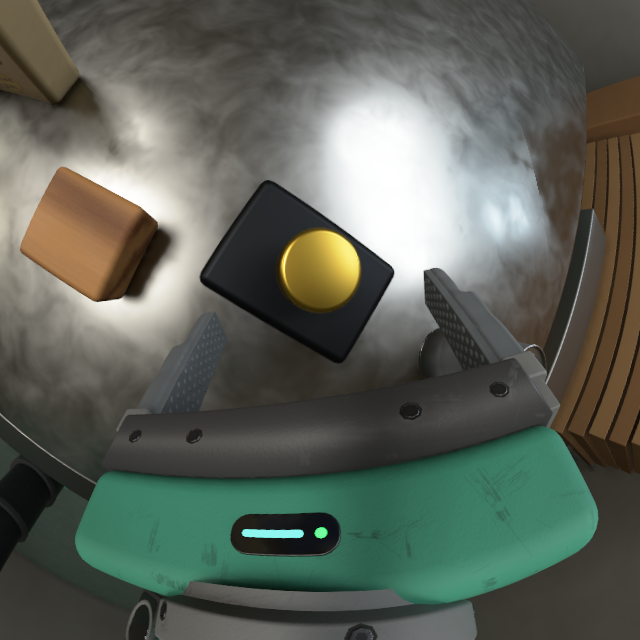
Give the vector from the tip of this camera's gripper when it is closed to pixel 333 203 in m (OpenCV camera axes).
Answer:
(0.014, -0.109, 0.126)

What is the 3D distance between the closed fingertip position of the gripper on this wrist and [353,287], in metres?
0.047

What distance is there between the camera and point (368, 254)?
241mm

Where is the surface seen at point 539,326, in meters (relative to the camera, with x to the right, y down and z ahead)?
(0.367, 0.011, 0.399)

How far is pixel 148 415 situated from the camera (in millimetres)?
72

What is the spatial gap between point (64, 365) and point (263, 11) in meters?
0.474

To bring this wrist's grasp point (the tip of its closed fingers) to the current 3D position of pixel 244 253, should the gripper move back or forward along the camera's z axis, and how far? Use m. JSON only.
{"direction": "forward", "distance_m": 0.060}

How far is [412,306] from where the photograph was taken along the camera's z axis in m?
0.317

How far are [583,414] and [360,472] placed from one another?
1.215 metres

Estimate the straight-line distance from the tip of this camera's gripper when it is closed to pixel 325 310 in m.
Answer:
0.036

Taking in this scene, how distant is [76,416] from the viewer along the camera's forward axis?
0.223m

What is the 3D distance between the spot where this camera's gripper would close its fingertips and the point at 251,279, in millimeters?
85

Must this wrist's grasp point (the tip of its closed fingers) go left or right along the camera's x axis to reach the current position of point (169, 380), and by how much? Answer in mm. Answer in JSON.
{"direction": "left", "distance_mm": 60}

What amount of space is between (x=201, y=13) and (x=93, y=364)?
1.408 feet

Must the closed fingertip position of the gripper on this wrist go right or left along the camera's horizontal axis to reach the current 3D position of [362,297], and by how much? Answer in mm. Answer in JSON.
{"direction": "right", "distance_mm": 36}

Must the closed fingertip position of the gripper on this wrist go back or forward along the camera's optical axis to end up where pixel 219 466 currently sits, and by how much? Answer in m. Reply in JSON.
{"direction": "back", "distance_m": 0.098}

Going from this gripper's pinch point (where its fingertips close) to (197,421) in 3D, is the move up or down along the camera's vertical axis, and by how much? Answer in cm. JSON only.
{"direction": "down", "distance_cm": 3.3}

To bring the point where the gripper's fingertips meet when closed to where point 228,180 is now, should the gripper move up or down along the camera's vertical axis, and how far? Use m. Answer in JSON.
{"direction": "up", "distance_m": 0.124}

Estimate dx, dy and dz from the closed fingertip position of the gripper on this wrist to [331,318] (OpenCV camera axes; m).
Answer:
(0.010, 0.006, 0.085)

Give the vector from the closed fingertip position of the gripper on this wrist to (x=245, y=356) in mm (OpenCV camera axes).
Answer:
(-70, 41, 118)
